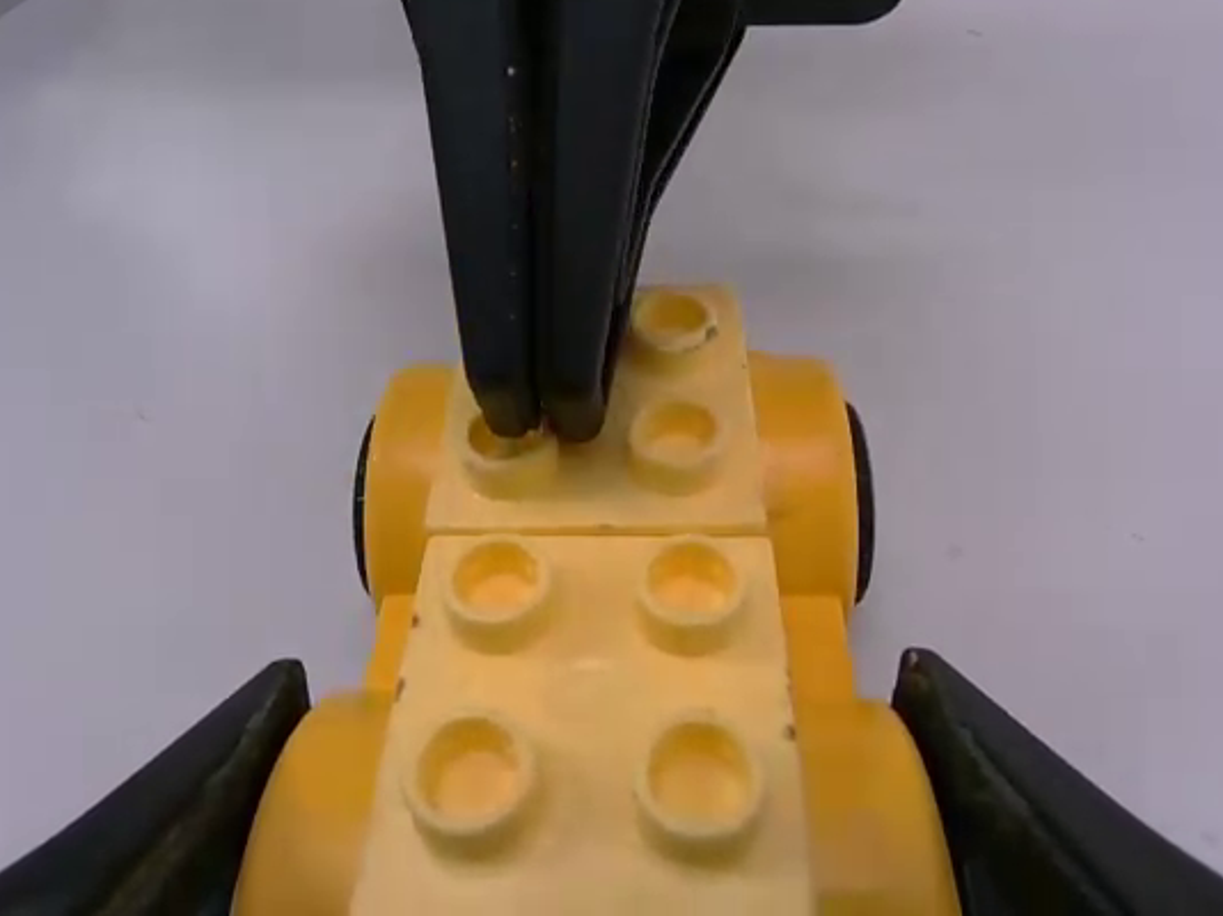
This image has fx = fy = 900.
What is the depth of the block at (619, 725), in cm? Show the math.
Actual size ≈ 3.0 cm
Endpoints: (388, 725), (793, 725)
Size in the image = 793 − 388 = 405 px
Depth = focal length × actual size / size in the image = 900 × 3.0 / 405 = 6.7 cm
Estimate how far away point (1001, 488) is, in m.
0.13
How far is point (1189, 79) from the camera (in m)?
0.23
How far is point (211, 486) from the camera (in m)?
0.14
